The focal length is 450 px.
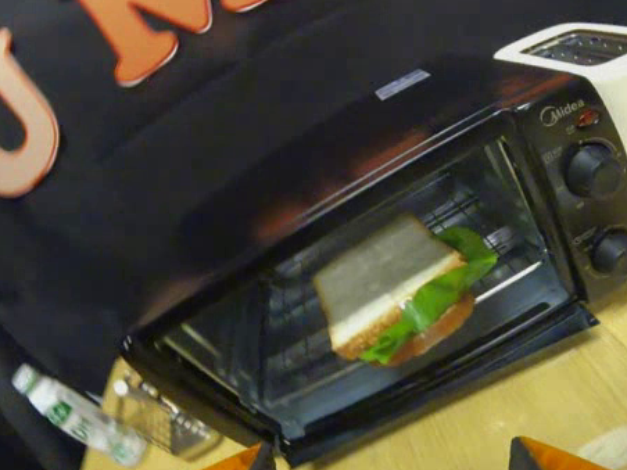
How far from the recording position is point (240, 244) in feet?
0.84

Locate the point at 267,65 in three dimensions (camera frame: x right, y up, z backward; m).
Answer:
(-0.077, 0.291, -0.640)

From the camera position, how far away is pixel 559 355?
28.5 cm

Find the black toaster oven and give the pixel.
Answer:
[383,261]

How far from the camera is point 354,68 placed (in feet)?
2.11

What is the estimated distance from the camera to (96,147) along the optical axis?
0.70 m

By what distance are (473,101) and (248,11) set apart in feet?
1.63

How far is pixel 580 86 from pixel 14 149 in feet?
2.84

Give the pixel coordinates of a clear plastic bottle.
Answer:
(82,418)

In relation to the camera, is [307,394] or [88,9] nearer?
[307,394]

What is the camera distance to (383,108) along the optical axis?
335mm

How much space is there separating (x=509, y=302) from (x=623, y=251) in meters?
0.09

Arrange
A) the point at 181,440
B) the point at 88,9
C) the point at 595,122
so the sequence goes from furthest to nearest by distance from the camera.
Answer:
the point at 88,9, the point at 181,440, the point at 595,122

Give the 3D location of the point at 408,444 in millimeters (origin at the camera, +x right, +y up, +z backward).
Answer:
(66, -177, -296)

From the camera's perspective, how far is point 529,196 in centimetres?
23.7

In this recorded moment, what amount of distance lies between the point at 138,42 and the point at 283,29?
0.744 ft

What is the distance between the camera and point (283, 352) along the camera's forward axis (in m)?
0.36

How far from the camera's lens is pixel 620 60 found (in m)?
0.28

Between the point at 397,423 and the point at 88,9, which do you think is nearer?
the point at 397,423
